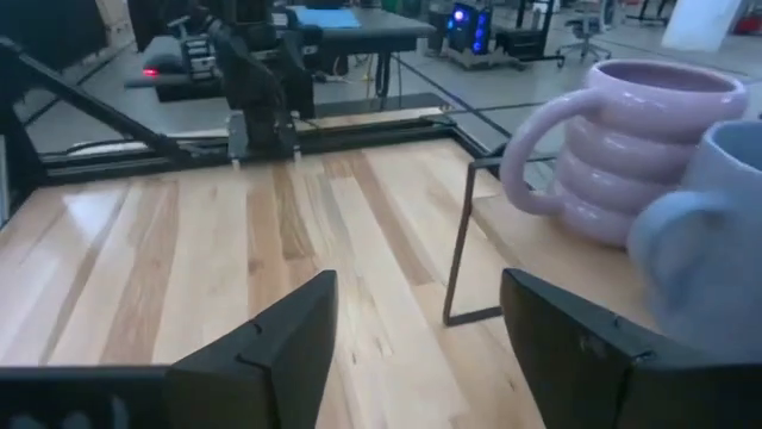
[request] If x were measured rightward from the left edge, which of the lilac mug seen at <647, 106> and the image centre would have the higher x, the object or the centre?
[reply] the object
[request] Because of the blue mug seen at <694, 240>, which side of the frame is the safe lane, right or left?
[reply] left
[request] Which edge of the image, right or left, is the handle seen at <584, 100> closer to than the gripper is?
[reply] right
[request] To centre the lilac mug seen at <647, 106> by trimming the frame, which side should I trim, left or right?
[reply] left
